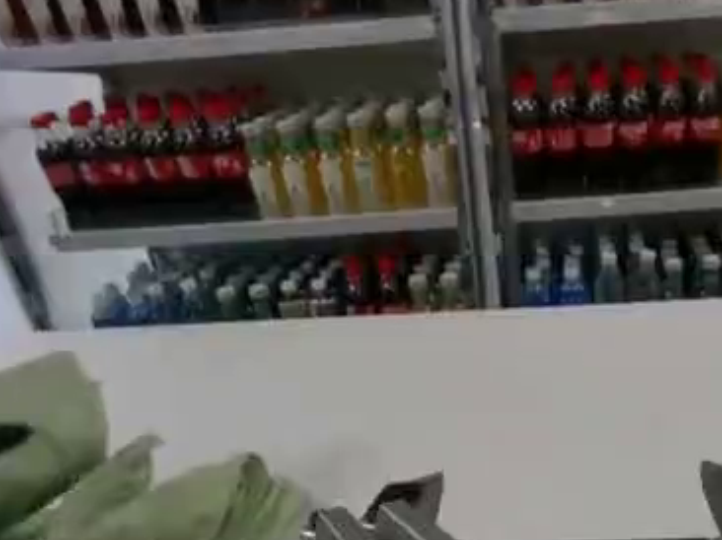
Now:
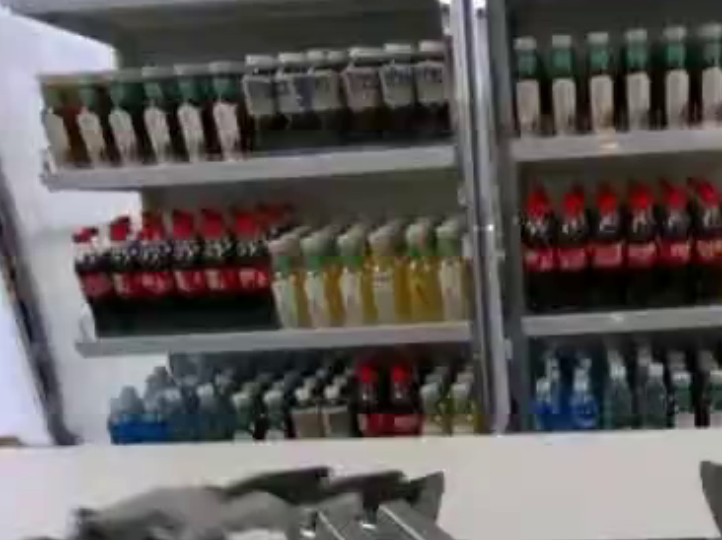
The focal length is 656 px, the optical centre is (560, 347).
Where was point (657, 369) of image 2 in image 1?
[649, 255]
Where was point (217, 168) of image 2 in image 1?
[178, 43]
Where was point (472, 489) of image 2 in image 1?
[461, 366]
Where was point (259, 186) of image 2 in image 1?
[225, 64]
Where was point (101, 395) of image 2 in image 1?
[83, 291]
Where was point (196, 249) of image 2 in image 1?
[164, 134]
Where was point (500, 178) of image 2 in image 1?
[483, 51]
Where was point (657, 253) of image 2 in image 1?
[650, 133]
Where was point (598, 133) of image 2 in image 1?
[587, 0]
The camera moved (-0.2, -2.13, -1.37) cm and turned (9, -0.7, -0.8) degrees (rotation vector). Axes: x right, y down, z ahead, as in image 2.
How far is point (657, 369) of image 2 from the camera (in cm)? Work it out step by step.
Same point in image 1: (649, 255)
Lens distortion: small
Without the rotation = (649, 255) rotated by (-9, 0.7, 0.8) degrees = (657, 360)
Shift in y = 360 - 369 = -9 px, too small to triangulate
Estimated depth ≈ 141.2 cm
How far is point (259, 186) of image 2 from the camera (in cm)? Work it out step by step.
Same point in image 1: (225, 64)
Lens distortion: small
Without the rotation = (225, 64) rotated by (-9, 0.7, 0.8) degrees = (255, 176)
Shift in y = 176 - 186 = -10 px
Pixels from centre = 176 - 347 = -171 px
Depth = (focal length × move down - pixels from centre × move ahead) / shift = (656 × (-2.13) - (-171) × (-1.37)) / (-10) = (-1397.28 - 234.27) / (-10) = -1631.55 / (-10) = 163.2 cm
